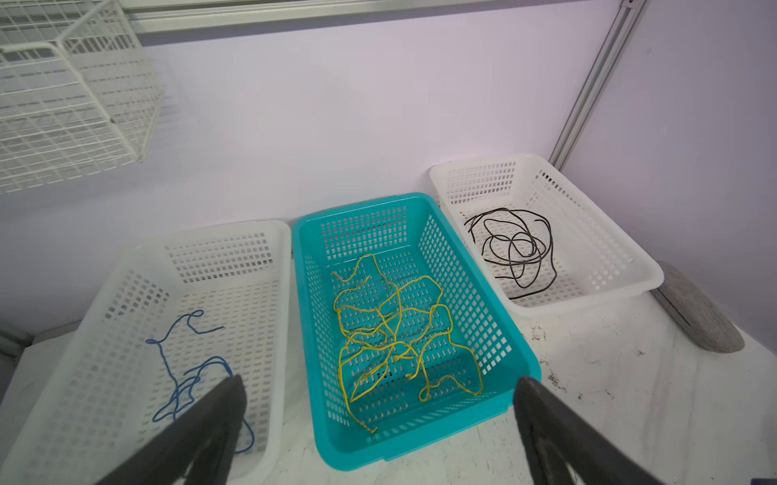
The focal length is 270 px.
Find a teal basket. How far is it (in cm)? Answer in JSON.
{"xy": [398, 228], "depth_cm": 54.2}
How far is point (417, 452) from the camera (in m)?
0.352
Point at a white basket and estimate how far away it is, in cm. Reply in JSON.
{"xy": [605, 268], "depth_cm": 47.3}
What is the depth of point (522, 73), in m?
0.530
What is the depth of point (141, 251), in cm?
44.4
